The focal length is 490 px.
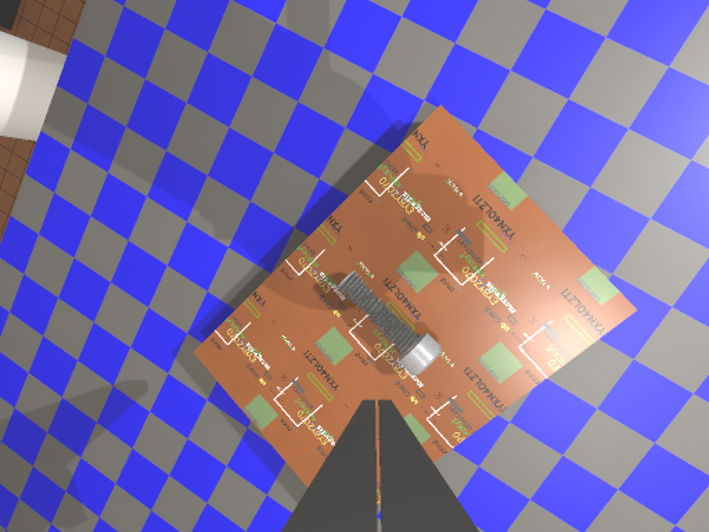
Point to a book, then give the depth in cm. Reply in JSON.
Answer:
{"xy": [439, 281], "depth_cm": 22.2}

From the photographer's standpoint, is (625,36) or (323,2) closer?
(625,36)

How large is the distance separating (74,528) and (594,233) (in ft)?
1.198

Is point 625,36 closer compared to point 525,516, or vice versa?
point 625,36

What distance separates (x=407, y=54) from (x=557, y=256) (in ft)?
0.389

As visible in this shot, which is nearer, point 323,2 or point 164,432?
point 323,2

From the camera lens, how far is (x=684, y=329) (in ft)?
0.716

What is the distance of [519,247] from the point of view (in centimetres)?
21.1

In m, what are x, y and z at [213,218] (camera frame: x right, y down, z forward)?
(-0.078, -0.027, 0.270)

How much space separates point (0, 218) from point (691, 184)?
4.746ft

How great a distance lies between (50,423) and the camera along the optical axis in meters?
0.316

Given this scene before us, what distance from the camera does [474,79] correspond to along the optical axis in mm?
228

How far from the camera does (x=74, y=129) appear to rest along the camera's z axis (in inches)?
11.25

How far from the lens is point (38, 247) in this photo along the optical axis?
30.2 centimetres

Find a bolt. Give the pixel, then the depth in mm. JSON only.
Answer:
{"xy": [400, 333], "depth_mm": 216}

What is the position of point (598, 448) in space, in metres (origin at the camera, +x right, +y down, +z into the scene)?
(0.118, 0.088, 0.233)

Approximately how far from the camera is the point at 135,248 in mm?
285

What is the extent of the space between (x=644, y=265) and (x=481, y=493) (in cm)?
13.8

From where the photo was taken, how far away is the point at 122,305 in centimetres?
29.2
